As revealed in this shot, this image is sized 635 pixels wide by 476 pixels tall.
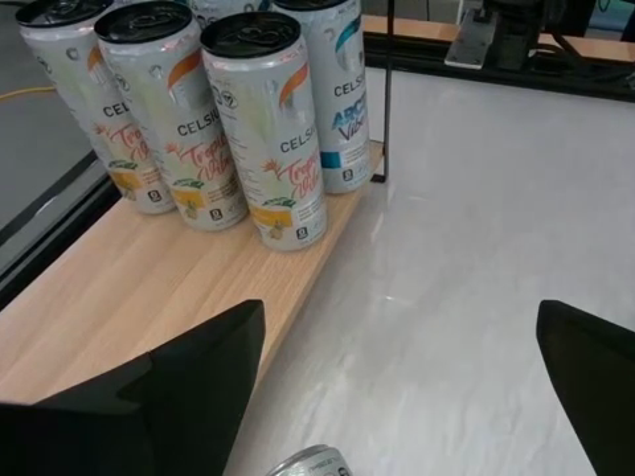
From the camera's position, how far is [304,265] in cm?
32.3

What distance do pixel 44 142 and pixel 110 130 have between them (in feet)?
7.064

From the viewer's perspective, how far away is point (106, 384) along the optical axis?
66mm

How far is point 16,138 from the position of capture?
2.158m

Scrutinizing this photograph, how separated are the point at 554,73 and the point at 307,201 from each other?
0.423 m

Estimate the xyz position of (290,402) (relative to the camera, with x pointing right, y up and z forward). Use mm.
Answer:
(-18, -115, 301)

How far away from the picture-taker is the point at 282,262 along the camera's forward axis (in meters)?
0.326

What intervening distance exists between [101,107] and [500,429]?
0.340 m

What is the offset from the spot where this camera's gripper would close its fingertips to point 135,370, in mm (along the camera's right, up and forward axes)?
(-49, -1, -38)

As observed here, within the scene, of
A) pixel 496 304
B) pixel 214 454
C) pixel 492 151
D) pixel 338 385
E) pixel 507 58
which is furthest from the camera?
pixel 507 58

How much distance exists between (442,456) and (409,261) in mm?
160

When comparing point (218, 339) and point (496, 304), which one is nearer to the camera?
point (218, 339)

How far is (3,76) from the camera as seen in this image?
260.7 centimetres

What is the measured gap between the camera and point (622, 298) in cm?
32.2

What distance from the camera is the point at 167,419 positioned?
65 millimetres

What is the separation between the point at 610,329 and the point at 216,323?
0.261 feet

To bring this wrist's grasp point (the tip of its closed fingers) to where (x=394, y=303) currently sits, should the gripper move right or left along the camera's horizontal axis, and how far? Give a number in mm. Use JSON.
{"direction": "right", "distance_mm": 43}

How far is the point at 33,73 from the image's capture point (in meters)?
2.601

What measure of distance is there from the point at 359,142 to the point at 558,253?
203 mm

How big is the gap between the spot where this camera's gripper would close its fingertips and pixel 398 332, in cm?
22.9

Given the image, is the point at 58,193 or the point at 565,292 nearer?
the point at 565,292

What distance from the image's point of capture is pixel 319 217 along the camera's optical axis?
31.9 cm

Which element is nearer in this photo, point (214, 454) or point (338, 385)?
point (214, 454)

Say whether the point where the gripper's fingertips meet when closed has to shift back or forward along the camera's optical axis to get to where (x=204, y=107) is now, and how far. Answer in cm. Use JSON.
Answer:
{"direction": "forward", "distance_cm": 16.7}

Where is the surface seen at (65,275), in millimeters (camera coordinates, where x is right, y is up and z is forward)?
(-188, -29, 339)

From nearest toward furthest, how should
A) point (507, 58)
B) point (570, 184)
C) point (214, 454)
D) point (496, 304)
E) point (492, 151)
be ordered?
point (214, 454), point (496, 304), point (570, 184), point (492, 151), point (507, 58)

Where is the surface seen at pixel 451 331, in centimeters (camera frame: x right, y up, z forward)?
(10.4, -7.2, 32.2)
